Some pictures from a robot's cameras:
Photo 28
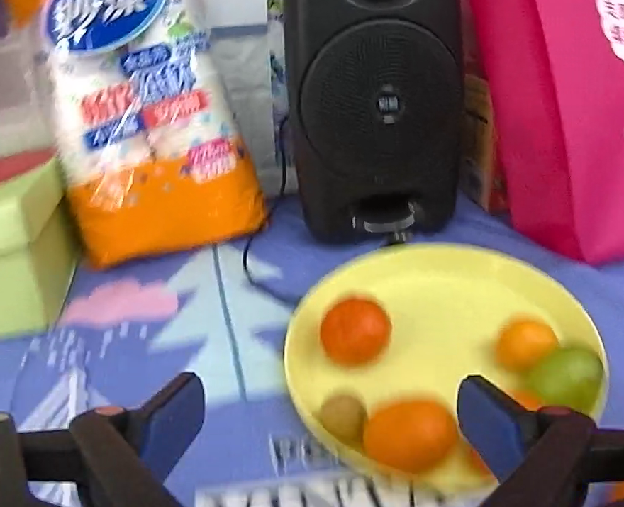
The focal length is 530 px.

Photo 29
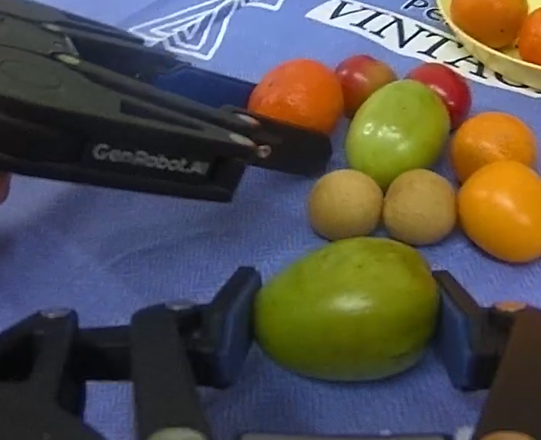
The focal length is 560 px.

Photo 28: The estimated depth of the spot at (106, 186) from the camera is 14 inches.
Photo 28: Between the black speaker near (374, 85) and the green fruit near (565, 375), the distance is 9 inches.
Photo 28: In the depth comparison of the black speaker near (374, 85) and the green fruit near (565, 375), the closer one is the green fruit.
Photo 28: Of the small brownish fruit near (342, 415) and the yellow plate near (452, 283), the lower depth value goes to the small brownish fruit.
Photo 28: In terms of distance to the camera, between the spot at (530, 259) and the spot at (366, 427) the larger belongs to the spot at (530, 259).
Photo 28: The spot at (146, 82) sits 14 inches from the camera.
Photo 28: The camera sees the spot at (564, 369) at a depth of 10 inches.
